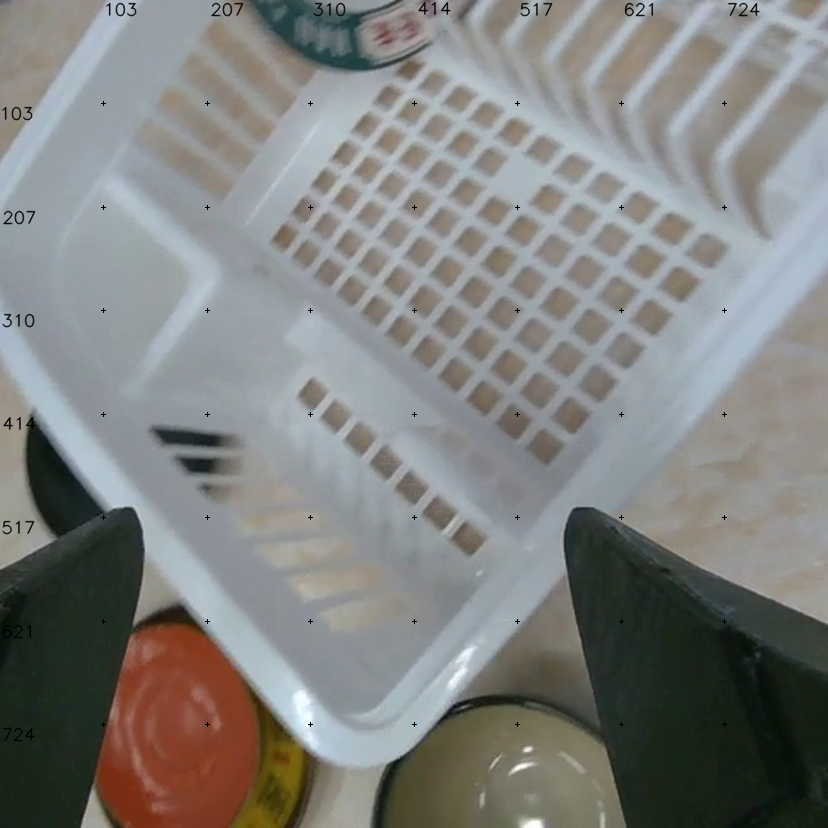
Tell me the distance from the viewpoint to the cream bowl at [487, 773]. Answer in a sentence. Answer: Seen from the camera, the cream bowl at [487, 773] lies at a depth of 14.1 inches.
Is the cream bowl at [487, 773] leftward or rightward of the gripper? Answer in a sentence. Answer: Measured against the claw, the cream bowl at [487, 773] lies right.
